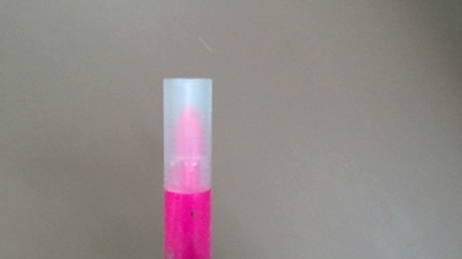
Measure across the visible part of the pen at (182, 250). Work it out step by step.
Physical size ≈ 1.5 cm
Edges: (165, 250), (211, 250)
Size in the image = 211 - 165 = 46 px
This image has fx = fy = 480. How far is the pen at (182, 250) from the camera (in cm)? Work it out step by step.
Distance from the camera = focal length * physical size / size in the image = 480 * 1.5 / 46 = 15.7 cm
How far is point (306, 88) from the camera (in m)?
0.437
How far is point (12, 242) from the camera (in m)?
0.417
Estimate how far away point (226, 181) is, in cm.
43.9
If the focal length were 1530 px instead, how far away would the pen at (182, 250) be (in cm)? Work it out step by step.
Distance from the camera = focal length * physical size / size in the image = 1530 * 1.5 / 46 = 49.9 cm
